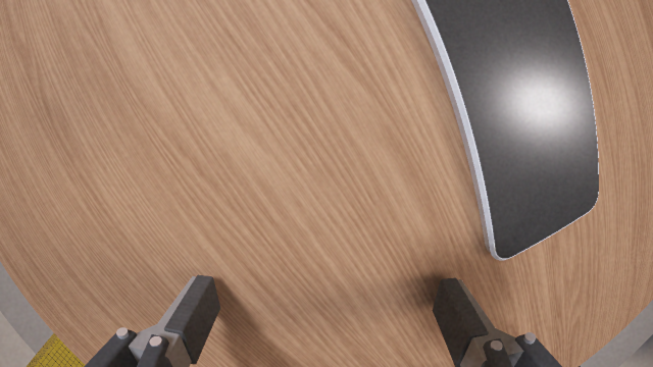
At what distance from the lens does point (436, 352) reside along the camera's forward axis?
139mm

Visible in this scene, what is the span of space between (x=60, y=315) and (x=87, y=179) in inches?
5.75

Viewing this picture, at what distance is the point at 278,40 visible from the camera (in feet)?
0.30

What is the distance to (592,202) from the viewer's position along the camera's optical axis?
10.0 centimetres

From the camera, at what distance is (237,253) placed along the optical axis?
0.385ft

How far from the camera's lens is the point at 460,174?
0.345 ft

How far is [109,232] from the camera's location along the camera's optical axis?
0.382 feet

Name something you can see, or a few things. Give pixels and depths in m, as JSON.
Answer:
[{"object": "phone", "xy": [518, 113], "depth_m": 0.089}]

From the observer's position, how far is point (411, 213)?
0.363ft

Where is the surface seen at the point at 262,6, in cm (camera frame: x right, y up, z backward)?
(-2.2, 6.1, -8.6)

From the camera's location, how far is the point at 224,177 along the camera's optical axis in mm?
107

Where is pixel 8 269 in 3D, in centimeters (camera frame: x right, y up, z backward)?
(-27.5, -7.5, -13.5)

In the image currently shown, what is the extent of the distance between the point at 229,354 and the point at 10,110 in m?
0.20
